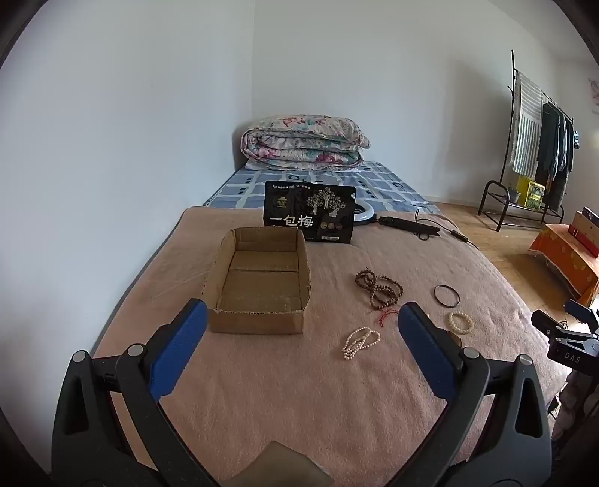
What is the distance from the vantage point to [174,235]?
0.601 m

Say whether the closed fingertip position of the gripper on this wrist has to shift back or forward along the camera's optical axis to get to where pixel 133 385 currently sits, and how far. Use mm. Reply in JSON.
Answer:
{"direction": "back", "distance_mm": 84}

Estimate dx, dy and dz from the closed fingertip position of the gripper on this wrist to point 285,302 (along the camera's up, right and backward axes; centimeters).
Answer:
(-8.7, -2.7, -28.1)

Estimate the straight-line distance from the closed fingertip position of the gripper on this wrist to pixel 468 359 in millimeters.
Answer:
95

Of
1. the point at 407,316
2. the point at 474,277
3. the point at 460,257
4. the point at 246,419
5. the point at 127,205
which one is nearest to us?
the point at 407,316

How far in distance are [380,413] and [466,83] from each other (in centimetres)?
242.4

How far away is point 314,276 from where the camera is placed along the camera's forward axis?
1.609 ft

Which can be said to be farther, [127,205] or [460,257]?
[460,257]

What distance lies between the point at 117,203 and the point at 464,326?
76.2 cm

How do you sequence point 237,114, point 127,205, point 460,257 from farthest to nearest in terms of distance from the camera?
1. point 237,114
2. point 460,257
3. point 127,205

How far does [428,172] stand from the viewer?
1789 mm

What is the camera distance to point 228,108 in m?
1.041

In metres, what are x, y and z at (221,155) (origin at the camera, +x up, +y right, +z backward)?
(0.396, -0.390, -1.043)

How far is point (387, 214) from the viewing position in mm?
780

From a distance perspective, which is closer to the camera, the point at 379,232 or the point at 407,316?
the point at 407,316

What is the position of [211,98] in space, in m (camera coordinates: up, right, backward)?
(0.584, -0.379, -0.805)

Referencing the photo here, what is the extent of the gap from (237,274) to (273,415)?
0.995ft

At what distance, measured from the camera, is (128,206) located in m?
0.417

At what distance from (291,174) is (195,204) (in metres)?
0.584

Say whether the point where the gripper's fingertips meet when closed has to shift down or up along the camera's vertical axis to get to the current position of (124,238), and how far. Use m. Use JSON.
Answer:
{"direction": "up", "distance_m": 0.030}

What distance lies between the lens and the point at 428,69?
1336mm

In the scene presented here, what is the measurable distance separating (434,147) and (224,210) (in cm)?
184.3

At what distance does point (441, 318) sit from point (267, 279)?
0.368 meters

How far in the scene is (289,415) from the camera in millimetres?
237

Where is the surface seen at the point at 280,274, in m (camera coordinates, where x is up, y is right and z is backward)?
(-0.081, -0.042, -0.484)

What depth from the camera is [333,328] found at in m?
0.369

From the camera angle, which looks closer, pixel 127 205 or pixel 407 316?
pixel 407 316
